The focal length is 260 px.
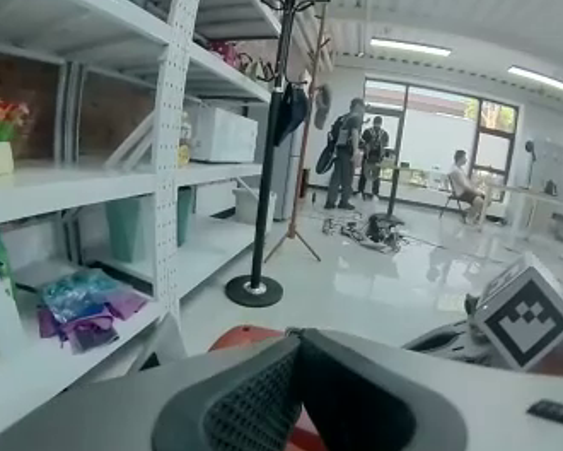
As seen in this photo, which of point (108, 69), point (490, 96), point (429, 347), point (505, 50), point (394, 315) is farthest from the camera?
point (490, 96)

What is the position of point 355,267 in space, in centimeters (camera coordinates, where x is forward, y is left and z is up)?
(175.0, -52.0, -29.8)

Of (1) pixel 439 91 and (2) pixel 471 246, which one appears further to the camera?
(1) pixel 439 91

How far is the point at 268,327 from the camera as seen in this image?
1058 mm

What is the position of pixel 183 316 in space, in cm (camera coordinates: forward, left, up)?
(104.4, 42.1, -39.2)

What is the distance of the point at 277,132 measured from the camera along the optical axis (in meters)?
1.102

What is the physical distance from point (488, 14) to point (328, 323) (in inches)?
156.51

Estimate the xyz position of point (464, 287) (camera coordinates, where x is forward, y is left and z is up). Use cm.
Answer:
(154.4, -128.7, -45.5)

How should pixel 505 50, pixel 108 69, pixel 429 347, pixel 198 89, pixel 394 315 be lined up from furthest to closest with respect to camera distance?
pixel 505 50 → pixel 198 89 → pixel 394 315 → pixel 108 69 → pixel 429 347

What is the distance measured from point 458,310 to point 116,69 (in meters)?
2.172

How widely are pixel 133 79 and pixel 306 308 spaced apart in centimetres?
143.0

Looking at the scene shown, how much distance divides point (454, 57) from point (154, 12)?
16.131 feet

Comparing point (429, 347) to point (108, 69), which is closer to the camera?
point (429, 347)

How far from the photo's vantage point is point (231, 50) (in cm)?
110.2

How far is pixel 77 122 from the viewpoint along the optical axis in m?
0.895

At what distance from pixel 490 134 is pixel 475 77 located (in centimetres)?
123.7

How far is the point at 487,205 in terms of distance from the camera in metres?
3.284

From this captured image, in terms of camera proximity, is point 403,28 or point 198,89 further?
point 403,28

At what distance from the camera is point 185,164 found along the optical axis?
0.958 meters

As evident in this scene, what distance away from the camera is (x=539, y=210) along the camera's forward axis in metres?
3.654

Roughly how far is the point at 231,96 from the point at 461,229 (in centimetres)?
363.1

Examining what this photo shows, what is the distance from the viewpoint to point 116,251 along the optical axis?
1019 millimetres

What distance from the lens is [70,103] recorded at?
2.759 ft
